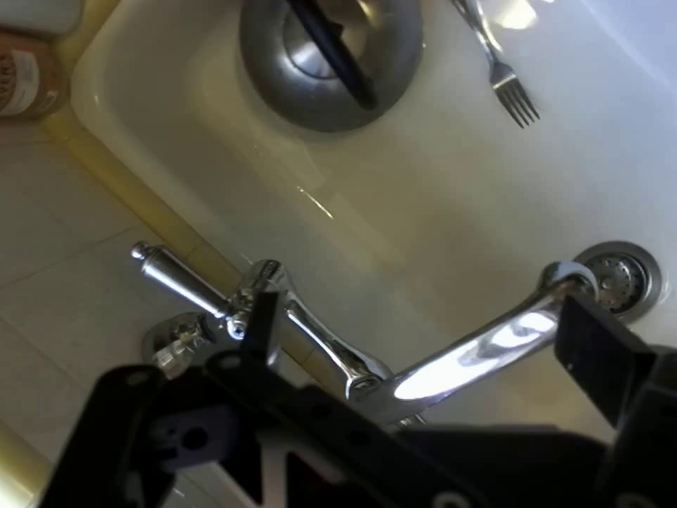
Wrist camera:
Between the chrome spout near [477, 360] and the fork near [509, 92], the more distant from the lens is the fork.
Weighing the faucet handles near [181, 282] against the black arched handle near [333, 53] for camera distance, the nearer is the faucet handles.
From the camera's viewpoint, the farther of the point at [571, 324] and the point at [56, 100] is the point at [56, 100].
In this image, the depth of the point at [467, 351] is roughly 28 centimetres.
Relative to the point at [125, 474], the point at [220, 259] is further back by 42 centimetres.
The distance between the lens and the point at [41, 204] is 39 centimetres.
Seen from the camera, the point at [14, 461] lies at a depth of 24 centimetres.
